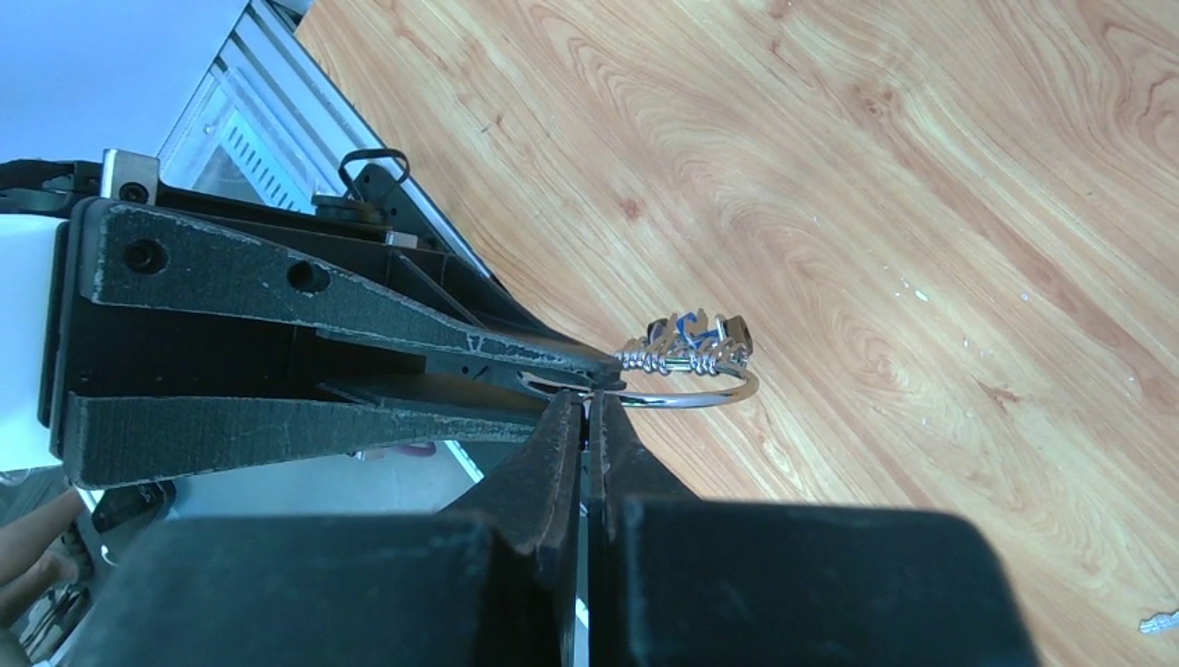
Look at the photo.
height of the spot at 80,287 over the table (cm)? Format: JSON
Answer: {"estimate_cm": 34.4}
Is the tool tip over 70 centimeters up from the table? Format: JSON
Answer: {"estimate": false}
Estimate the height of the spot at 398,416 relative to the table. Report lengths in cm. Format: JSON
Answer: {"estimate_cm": 30.1}
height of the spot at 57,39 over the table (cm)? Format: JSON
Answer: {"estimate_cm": 12.1}
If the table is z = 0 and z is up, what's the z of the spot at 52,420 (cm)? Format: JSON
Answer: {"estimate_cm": 34.6}
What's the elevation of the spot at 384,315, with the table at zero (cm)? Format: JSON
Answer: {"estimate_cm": 30.4}
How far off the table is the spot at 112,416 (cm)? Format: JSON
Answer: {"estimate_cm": 34.2}
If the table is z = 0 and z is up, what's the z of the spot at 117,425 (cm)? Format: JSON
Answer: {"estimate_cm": 34.1}
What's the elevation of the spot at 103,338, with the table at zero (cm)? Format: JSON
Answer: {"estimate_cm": 34.0}
